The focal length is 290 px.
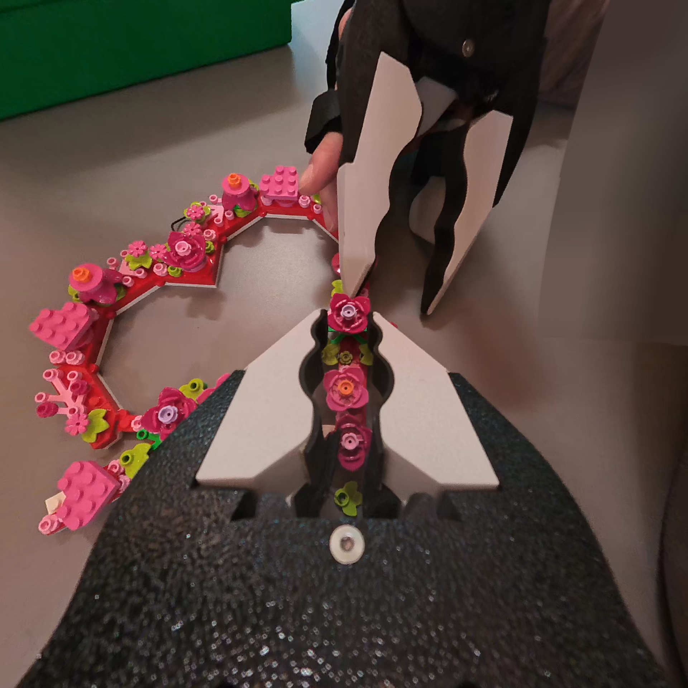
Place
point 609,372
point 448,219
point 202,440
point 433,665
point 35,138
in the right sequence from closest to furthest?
point 433,665
point 202,440
point 448,219
point 609,372
point 35,138

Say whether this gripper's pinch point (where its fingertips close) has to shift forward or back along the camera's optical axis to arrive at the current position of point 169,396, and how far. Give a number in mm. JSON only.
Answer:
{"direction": "back", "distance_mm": 20}

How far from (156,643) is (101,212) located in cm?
24.0

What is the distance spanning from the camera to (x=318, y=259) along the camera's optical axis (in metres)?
0.19

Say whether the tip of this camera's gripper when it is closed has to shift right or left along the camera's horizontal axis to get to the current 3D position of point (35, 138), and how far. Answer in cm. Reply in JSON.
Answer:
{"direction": "left", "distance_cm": 22.1}

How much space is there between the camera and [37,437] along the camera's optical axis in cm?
14.8

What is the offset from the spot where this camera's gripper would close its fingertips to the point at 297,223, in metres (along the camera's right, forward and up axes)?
(-0.032, 0.046, 0.068)

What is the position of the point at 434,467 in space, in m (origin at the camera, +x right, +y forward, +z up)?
(0.021, 0.066, -0.028)

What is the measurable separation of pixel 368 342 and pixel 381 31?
0.12 meters

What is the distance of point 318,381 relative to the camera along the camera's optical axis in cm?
11.1

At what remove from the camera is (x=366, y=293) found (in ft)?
0.56

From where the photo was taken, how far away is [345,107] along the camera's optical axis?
4.62 inches

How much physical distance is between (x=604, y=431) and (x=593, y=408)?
0.01 m

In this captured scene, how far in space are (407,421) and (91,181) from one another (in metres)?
0.26

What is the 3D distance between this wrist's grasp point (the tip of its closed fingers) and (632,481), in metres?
0.18

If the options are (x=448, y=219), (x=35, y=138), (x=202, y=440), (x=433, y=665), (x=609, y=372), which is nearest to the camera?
(x=433, y=665)

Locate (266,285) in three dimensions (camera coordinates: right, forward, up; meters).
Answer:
(-0.049, 0.183, 0.037)

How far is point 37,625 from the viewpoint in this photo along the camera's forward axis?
125mm

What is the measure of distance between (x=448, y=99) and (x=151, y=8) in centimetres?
21.5

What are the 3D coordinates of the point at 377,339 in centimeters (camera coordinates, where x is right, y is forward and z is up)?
(1.4, 11.9, 0.2)

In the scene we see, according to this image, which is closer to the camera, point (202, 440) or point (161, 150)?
point (202, 440)

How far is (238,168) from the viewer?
20.9 cm

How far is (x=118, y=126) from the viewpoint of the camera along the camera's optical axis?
21.5 cm

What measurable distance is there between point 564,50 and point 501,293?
0.18 meters

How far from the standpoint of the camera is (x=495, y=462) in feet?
0.22

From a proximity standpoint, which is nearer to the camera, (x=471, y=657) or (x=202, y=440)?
(x=471, y=657)

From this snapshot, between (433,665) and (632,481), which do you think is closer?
(433,665)
